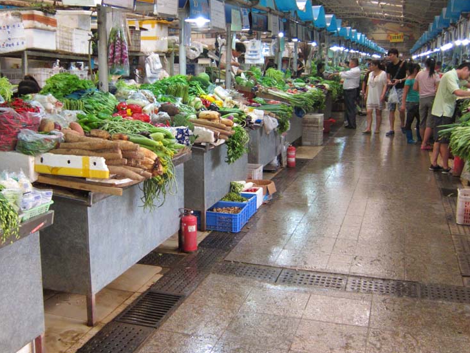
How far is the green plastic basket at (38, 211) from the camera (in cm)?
310.9
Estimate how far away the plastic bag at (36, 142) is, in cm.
376.2
